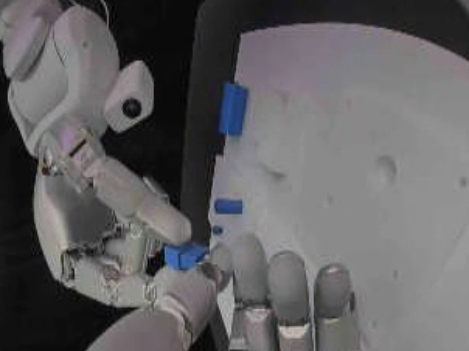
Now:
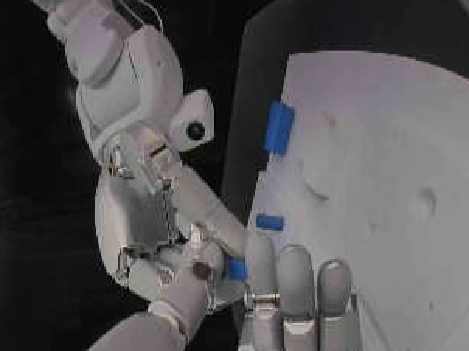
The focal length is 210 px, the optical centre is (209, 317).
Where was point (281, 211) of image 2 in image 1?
[240, 194]
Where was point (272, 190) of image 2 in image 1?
[230, 173]
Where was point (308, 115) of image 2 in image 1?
[262, 94]
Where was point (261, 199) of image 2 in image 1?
[220, 184]
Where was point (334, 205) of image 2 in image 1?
[292, 182]
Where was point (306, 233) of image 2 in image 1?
[265, 213]
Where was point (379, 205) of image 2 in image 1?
[338, 178]
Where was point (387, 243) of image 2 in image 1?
[347, 215]
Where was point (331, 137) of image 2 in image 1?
[285, 113]
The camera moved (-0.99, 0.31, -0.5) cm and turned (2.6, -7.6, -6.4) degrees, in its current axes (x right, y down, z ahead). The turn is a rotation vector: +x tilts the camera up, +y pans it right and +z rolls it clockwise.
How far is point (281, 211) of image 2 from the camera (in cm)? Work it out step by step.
In image 1: (240, 194)
Lens distortion: too large to triangulate
Depth by eye: about 25.9 cm
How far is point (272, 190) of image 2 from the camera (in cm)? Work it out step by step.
In image 1: (230, 173)
Lens distortion: too large to triangulate
Depth by eye: about 28.2 cm
